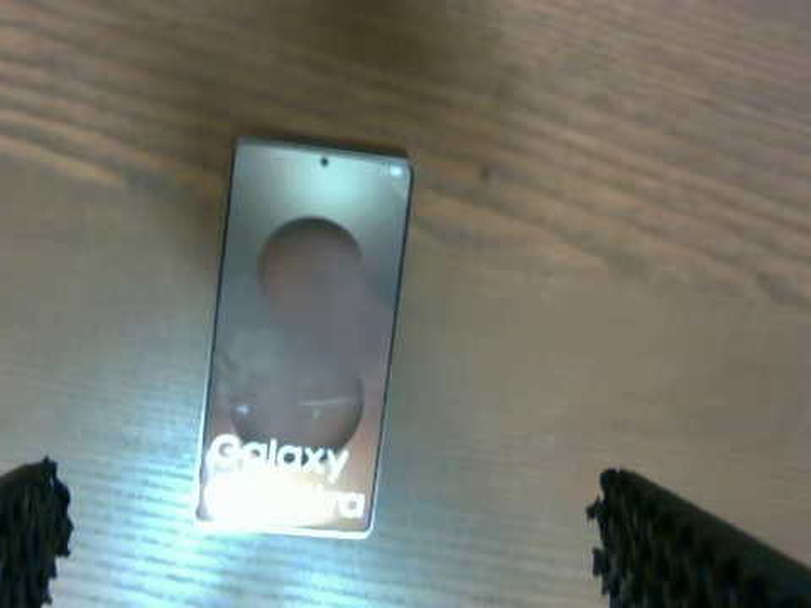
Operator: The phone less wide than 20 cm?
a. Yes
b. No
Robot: a. Yes
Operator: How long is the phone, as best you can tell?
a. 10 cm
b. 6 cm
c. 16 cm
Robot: c. 16 cm
